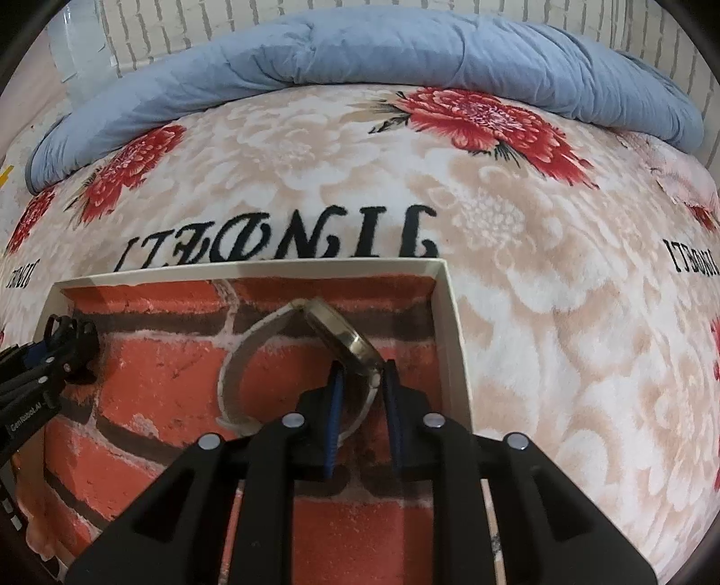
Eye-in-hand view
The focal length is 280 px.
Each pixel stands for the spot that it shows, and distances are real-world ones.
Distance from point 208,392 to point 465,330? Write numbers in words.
fourteen centimetres
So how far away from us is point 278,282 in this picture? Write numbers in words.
fourteen centimetres
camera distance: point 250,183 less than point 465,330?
no
